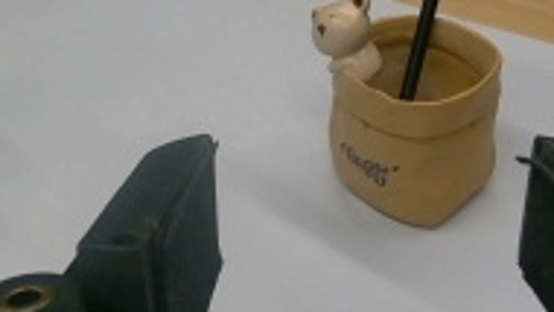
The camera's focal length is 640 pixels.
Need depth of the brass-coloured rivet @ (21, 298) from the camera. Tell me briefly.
From the viewpoint of this photo, the brass-coloured rivet @ (21, 298) is 7.1 cm away.

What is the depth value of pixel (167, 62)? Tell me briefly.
The distance from the camera to pixel (167, 62) is 46.4 cm.

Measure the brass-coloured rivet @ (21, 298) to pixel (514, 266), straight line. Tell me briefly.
The brass-coloured rivet @ (21, 298) and pixel (514, 266) sit about 25.7 cm from each other.

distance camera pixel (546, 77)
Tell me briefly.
Pixel (546, 77) sits 38.8 cm from the camera.

